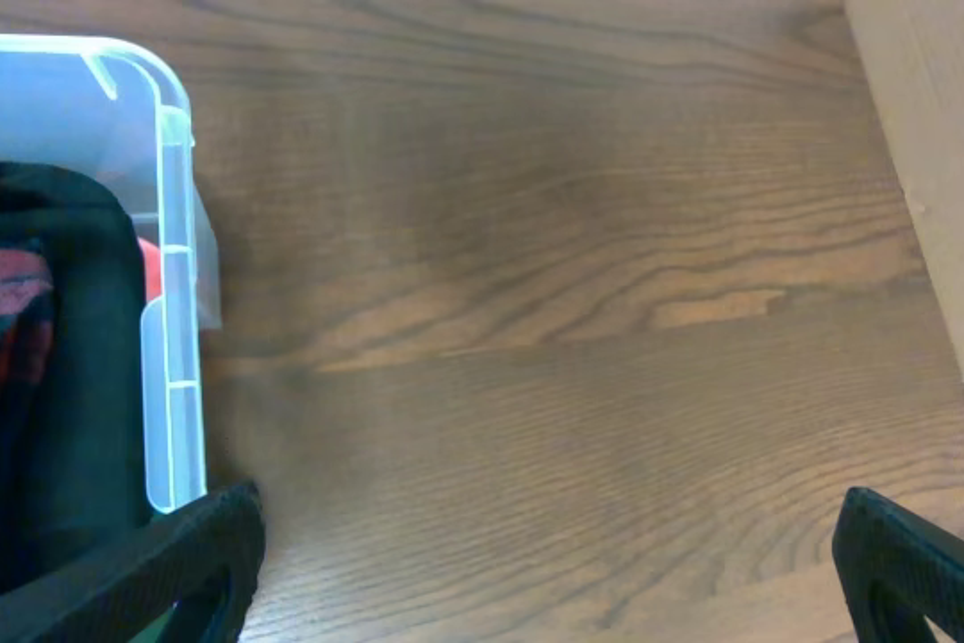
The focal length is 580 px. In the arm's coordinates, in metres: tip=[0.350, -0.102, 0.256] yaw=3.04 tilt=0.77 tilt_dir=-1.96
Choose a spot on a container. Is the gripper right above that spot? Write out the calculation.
Container: pixel (86, 113)
Going straight down, the gripper lands at: (425, 507)
Error right in the image ≈ -0.160 m
Error up in the image ≈ 0.157 m
Image right, in the arm's axes = (cos(yaw), sin(yaw)) = (cos(3.04), sin(3.04)) = (-0.995, 0.101)
Image up, in the arm's axes = (-sin(yaw), cos(yaw)) = (-0.101, -0.995)
Move = error right × image right + error up × image up = -0.160 × (-0.995, 0.101) + 0.157 × (-0.101, -0.995) = (0.143, -0.172) m
Target = tip + move = (0.350, -0.102) + (0.143, -0.172) = (0.493, -0.274) m
Length of the move = √(0.143² + (-0.172)²) = 0.224 m
Lined up (within 0.02 m)? 0.224 ≥ 0.02, so no
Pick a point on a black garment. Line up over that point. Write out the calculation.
Black garment: pixel (79, 506)
Going straight down, the gripper lands at: (425, 507)
Error right in the image ≈ -0.134 m
Error up in the image ≈ -0.001 m
Image right, in the arm's axes = (cos(yaw), sin(yaw)) = (cos(3.04), sin(3.04)) = (-0.995, 0.101)
Image up, in the arm's axes = (-sin(yaw), cos(yaw)) = (-0.101, -0.995)
Move = error right × image right + error up × image up = -0.134 × (-0.995, 0.101) + (-0.001) × (-0.101, -0.995) = (0.133, -0.013) m
Target = tip + move = (0.350, -0.102) + (0.133, -0.013) = (0.483, -0.115) m
Length of the move = √(0.133² + (-0.013)²) = 0.134 m
Lined up before the move (within 0.02 m)? 0.134 ≥ 0.02, so no
